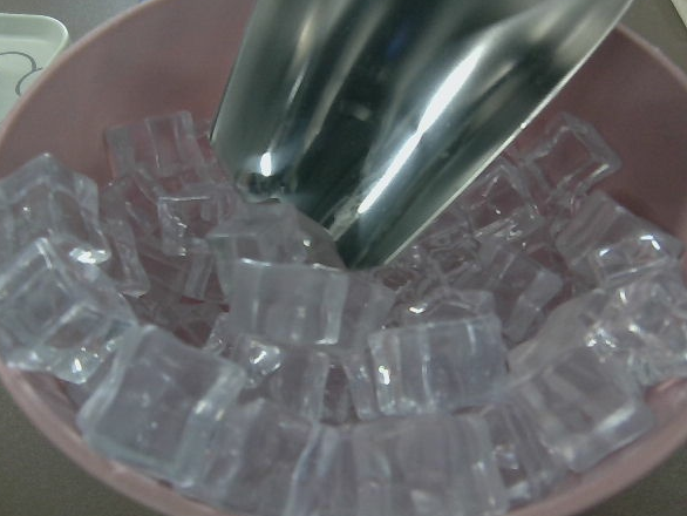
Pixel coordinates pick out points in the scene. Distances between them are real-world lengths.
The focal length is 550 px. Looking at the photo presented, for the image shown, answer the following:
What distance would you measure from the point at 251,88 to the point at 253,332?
0.067 m

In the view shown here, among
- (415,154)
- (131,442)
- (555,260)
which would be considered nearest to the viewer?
(131,442)

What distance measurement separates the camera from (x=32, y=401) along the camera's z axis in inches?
4.10

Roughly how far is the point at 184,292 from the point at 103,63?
8.3 cm

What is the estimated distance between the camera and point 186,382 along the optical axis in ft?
0.364

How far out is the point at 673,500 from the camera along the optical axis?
0.614 feet

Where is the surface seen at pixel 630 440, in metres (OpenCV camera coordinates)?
(0.058, 0.037, 0.112)

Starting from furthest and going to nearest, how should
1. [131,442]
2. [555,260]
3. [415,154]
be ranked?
[555,260] > [415,154] > [131,442]

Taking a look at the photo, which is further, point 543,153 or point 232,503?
point 543,153

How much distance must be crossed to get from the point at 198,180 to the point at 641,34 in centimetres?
30.4

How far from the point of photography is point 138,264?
6.55 inches

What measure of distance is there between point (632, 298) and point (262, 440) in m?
0.092

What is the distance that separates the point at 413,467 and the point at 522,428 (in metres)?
0.026

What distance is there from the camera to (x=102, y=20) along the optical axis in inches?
14.20

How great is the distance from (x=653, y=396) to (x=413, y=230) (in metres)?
0.064

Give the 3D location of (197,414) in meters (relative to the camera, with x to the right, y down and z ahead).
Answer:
(-0.029, 0.031, 0.109)

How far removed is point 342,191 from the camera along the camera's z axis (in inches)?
5.07

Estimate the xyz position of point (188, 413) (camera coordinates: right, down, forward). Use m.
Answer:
(-0.031, 0.031, 0.108)

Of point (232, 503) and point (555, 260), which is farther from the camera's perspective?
point (555, 260)

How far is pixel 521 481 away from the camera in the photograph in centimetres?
11.2

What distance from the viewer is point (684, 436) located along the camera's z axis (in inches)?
4.10

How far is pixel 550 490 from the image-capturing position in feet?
0.355

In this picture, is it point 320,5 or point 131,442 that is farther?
point 320,5
